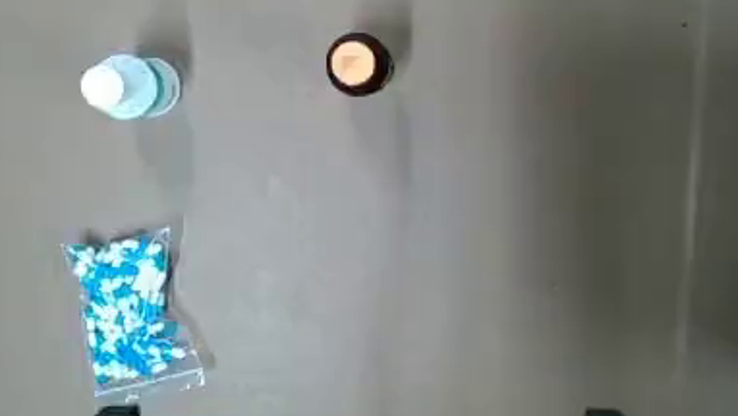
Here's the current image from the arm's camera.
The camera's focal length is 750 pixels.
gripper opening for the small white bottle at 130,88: 45mm
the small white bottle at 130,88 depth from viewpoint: 518mm
